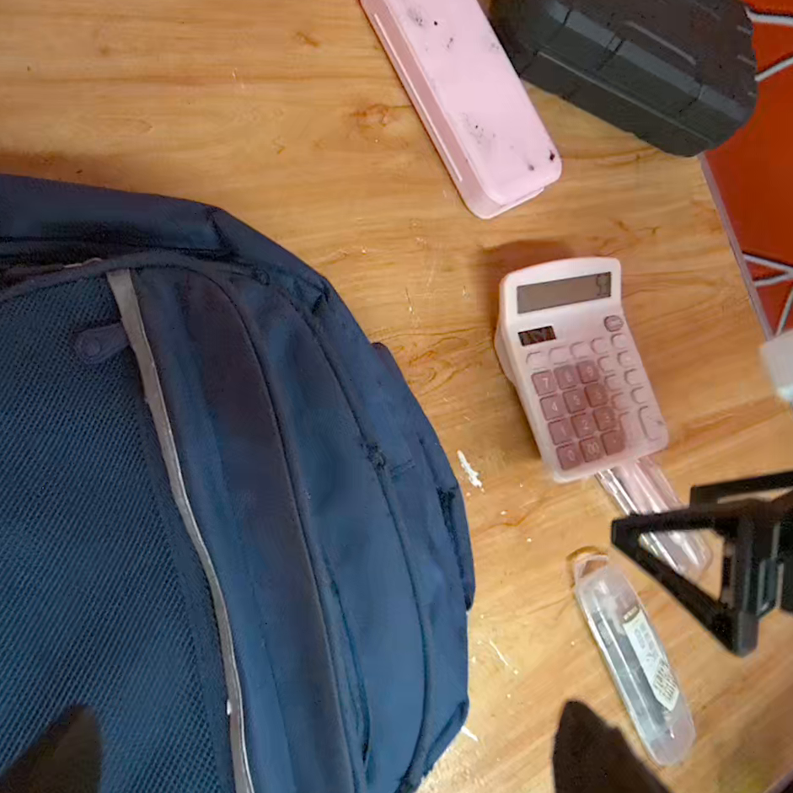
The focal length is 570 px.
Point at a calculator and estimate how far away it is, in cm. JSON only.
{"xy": [566, 346], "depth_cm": 42.3}
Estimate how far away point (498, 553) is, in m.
0.40
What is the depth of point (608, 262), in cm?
44.2
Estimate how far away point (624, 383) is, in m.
0.43
